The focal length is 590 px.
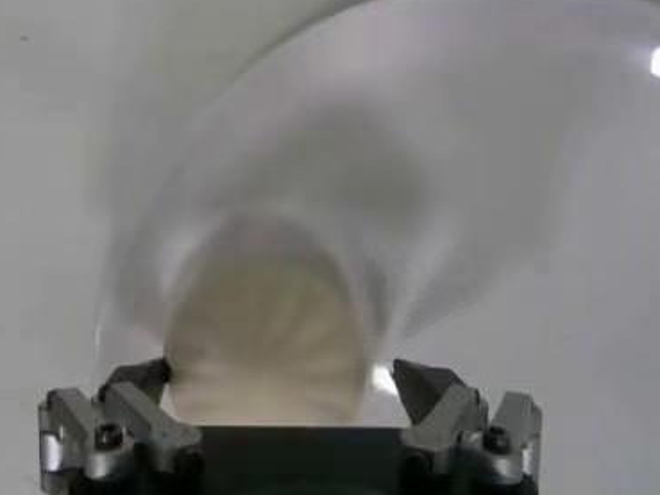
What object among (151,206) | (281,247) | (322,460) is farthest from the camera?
(281,247)

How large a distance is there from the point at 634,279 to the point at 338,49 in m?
0.155

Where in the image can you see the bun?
[269,331]

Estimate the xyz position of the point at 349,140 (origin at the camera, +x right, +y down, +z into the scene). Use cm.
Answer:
(0.7, -4.4, 24.3)

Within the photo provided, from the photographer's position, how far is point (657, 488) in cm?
26.6

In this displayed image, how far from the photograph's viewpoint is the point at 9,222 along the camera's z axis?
0.244 m

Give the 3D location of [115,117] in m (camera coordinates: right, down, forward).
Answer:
(-0.094, -0.057, 0.246)

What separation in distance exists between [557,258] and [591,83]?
2.81 inches

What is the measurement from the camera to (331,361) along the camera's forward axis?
0.760 ft

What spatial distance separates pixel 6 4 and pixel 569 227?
0.261 m

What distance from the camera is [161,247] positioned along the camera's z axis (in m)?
0.232

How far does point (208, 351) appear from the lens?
0.227 metres

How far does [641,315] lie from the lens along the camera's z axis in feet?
0.859

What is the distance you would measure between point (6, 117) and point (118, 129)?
0.051 meters

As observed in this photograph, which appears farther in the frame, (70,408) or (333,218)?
(333,218)

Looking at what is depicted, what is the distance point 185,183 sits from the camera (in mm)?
229

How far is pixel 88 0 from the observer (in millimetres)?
242

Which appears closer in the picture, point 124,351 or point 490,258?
point 124,351
